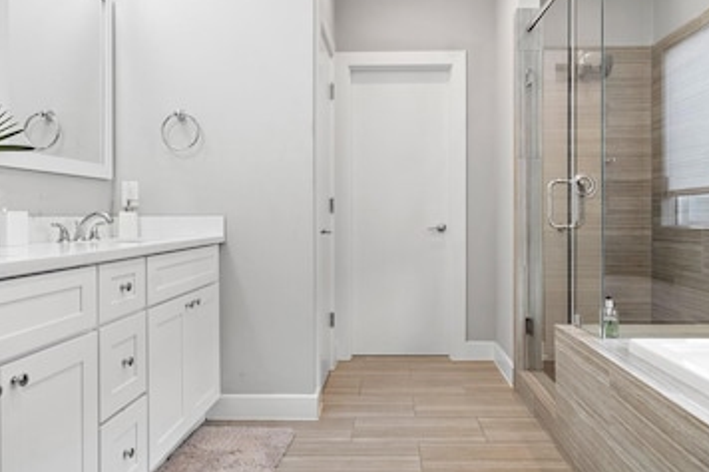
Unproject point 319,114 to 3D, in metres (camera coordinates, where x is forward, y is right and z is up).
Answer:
(3.00, -0.17, 0.64)

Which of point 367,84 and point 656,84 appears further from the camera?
point 367,84

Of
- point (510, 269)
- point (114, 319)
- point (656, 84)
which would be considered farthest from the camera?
point (510, 269)

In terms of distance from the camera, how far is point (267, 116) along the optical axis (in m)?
2.72

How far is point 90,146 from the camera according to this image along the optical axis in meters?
2.56

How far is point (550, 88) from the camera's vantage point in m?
2.67

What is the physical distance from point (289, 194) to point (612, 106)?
4.72 feet

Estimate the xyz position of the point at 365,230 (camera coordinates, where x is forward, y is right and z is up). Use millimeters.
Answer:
(3932, 82, 49)

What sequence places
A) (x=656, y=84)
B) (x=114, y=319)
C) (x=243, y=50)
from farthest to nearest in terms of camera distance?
1. (x=243, y=50)
2. (x=656, y=84)
3. (x=114, y=319)

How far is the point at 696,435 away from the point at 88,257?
4.93 feet

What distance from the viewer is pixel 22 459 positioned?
1.30 metres

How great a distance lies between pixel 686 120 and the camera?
2026mm

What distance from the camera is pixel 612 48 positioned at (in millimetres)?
2109

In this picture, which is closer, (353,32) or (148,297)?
(148,297)

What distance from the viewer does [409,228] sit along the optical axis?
3.91 m

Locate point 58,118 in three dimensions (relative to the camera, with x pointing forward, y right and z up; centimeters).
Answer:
(232, -115, 47)

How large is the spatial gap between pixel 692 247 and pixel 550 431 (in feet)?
3.20

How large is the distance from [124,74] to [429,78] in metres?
1.93

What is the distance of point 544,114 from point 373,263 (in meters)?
1.61

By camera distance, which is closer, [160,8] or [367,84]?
[160,8]

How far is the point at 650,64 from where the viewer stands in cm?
206

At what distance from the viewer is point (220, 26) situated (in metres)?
2.71

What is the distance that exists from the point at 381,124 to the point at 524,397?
1937 mm
